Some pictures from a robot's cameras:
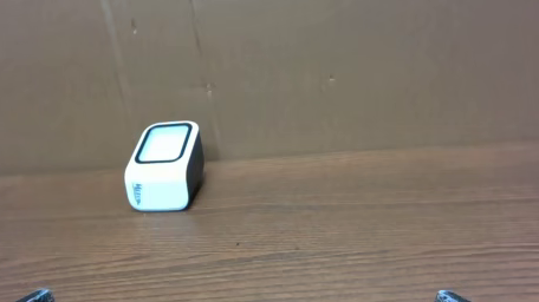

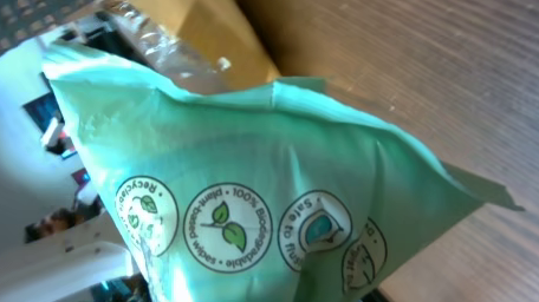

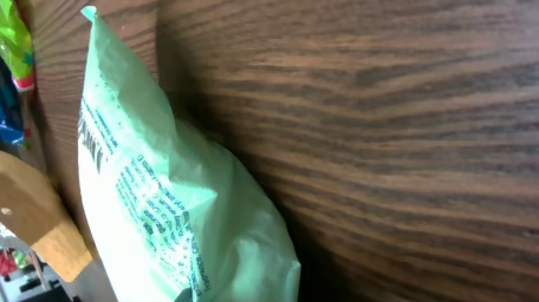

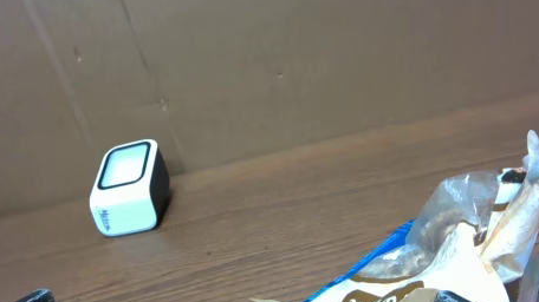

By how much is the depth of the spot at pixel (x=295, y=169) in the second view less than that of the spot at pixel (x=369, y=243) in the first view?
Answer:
13.1 in
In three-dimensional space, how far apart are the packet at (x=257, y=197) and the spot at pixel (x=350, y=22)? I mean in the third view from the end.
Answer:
Approx. 6.5 in
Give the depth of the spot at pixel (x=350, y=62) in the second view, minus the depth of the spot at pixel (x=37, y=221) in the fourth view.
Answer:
-15.4 in
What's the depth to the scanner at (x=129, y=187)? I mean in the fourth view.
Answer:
Approx. 19.6 in
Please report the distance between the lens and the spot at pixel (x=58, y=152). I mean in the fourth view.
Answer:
Approx. 25.3 in
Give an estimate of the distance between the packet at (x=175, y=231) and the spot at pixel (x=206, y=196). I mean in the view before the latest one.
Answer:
Approx. 0.4 in
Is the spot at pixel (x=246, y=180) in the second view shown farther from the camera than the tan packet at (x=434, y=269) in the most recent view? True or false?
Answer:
False
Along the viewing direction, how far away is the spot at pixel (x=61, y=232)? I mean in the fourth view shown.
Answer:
Approx. 22.2 in
